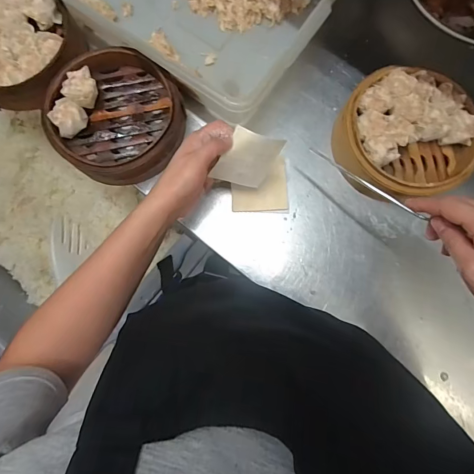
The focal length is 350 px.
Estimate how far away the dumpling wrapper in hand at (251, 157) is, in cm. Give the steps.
Edges: (209, 177), (284, 140)
Real size ≈ 9.5 cm
Size in pixels = √((284 - 209)² + (177 - 140)²) = 84 px
Distance from the camera = focal length × real size / size in pixels = 350 × 9.5 / 84 = 39.6 cm
